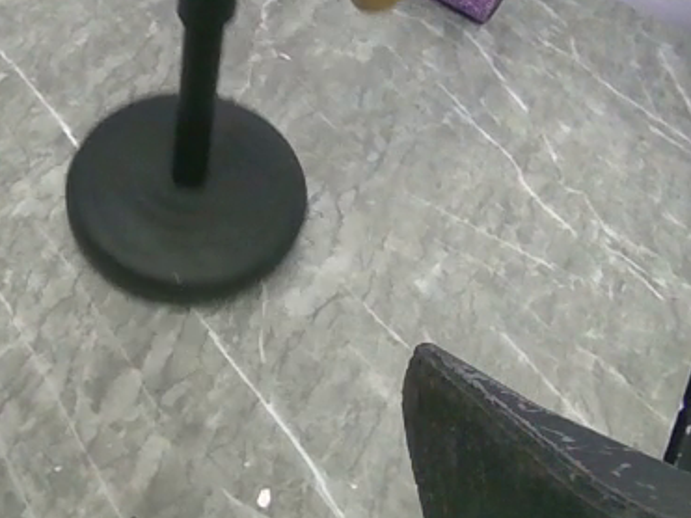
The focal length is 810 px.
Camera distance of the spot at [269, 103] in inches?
19 inches
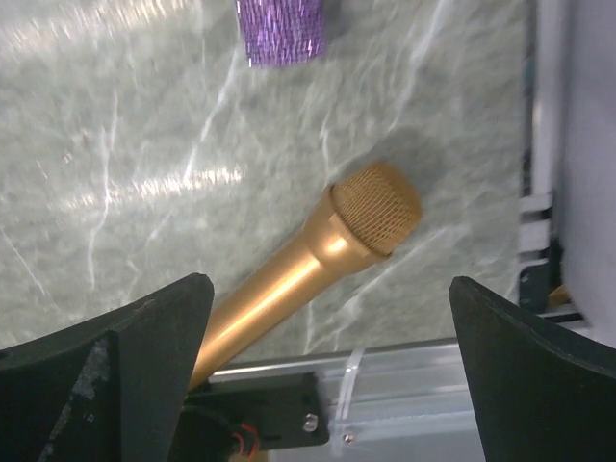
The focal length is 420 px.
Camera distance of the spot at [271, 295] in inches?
9 inches
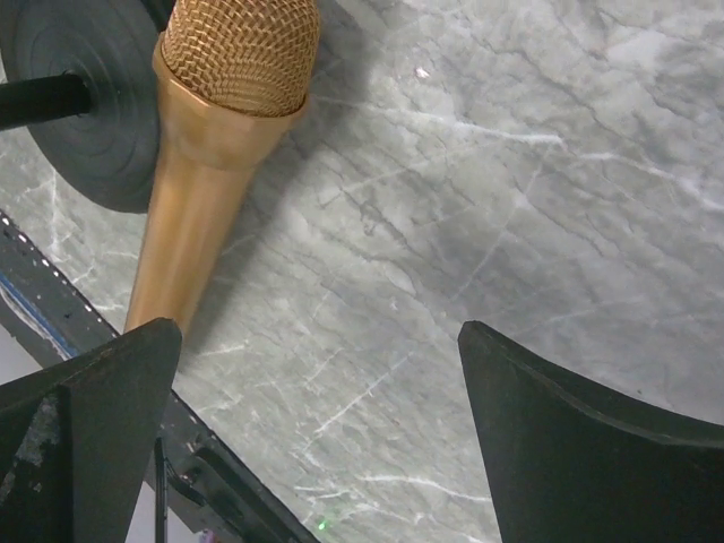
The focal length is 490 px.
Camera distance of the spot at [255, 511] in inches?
13 inches
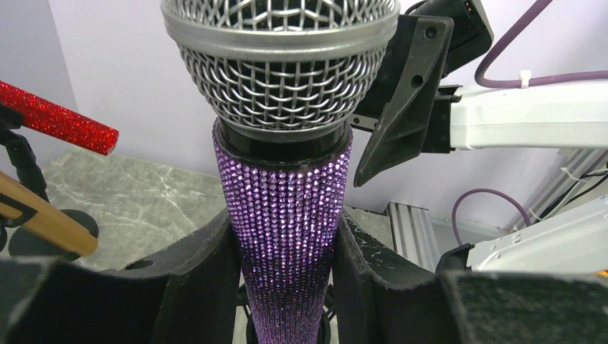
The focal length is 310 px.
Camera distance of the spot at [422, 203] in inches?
28 inches
